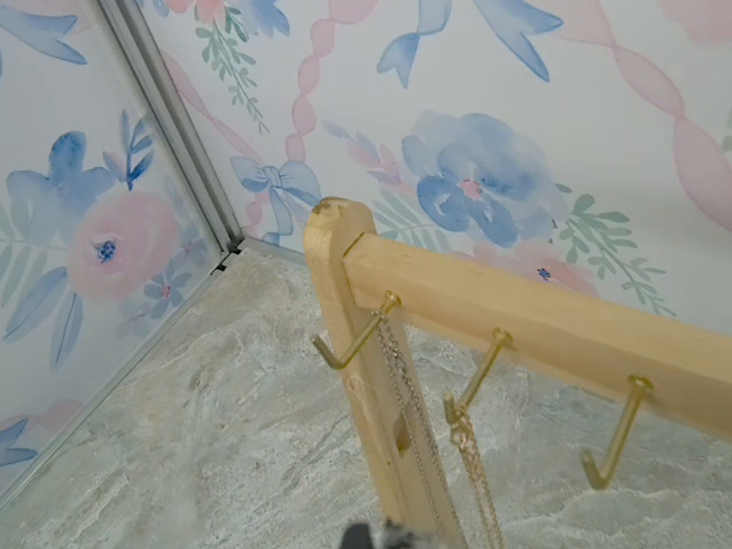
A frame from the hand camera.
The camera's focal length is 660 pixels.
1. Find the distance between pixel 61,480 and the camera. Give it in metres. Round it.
Maybe 0.68 m.
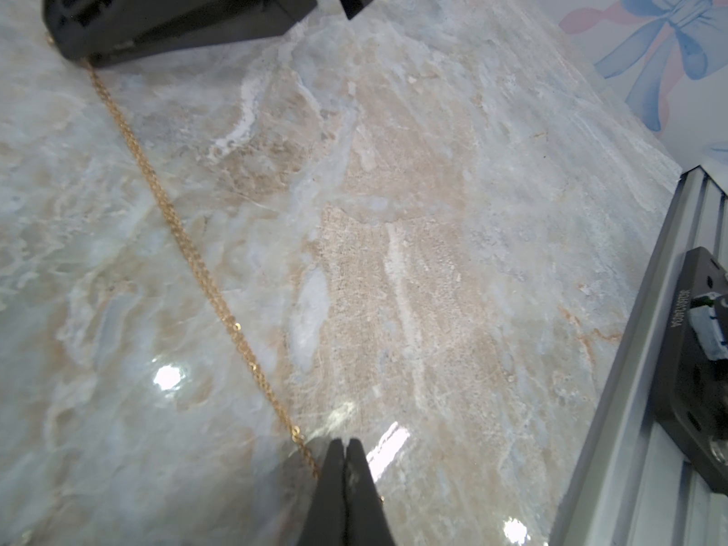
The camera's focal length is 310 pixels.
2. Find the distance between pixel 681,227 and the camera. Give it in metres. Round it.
Maybe 0.30 m.
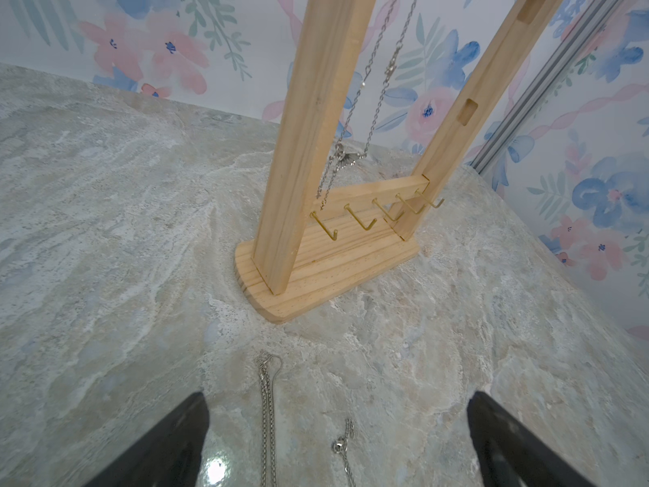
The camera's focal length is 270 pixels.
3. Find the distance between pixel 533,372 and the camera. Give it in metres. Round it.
Maybe 0.31 m.
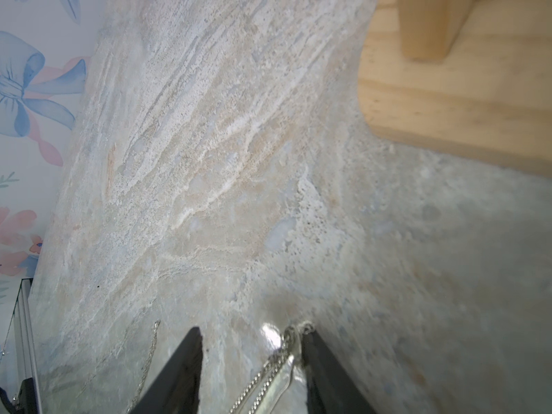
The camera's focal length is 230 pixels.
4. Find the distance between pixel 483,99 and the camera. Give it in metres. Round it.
Maybe 0.07 m.
